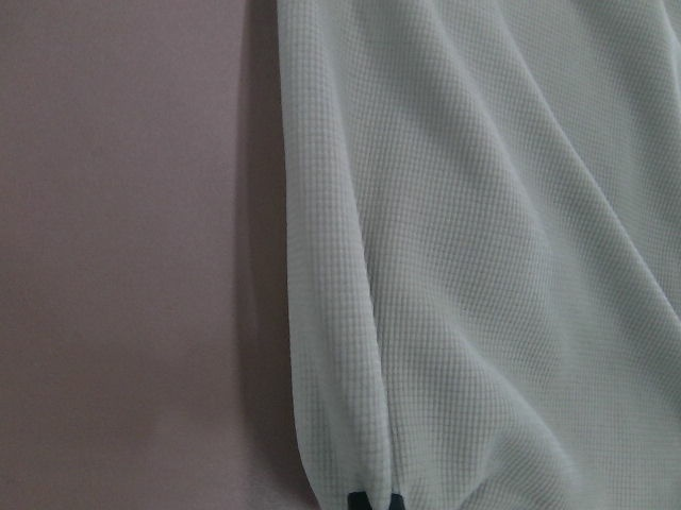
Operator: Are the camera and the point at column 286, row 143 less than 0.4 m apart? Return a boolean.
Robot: true
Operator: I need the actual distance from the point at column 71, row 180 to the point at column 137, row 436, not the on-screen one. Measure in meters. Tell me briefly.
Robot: ~0.082 m
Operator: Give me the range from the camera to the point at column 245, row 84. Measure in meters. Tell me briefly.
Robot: Maybe 0.174 m.
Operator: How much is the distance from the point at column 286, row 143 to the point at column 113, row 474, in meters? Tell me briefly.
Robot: Roughly 0.117 m.
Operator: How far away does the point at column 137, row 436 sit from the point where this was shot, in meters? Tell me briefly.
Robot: About 0.153 m from the camera.
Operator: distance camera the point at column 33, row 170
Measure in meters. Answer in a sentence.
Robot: That's 0.147 m.
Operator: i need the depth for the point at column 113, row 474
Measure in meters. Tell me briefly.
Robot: 0.150 m, roughly.
